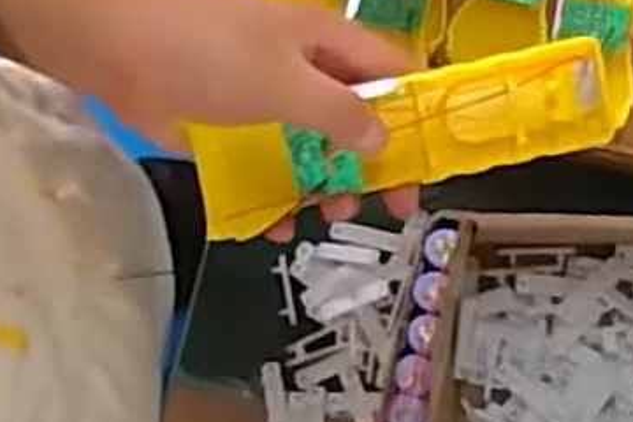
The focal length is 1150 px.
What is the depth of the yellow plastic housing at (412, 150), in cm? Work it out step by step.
Endpoints: (199, 188), (609, 80)
Real span ≈ 16.4 cm
Span in pixels = sqrt((609 - 199)^2 + (188 - 80)^2) = 424 px
Depth = focal length * real span / span in pixels = 1150 * 16.4 / 424 = 44.5 cm
